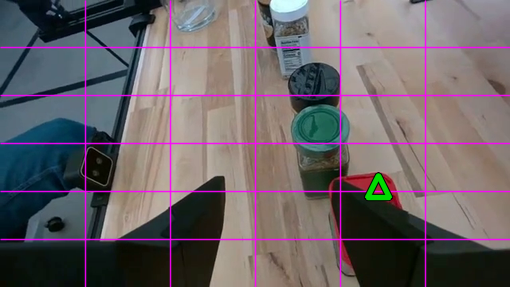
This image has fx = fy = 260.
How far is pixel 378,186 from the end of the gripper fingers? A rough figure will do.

12 centimeters.

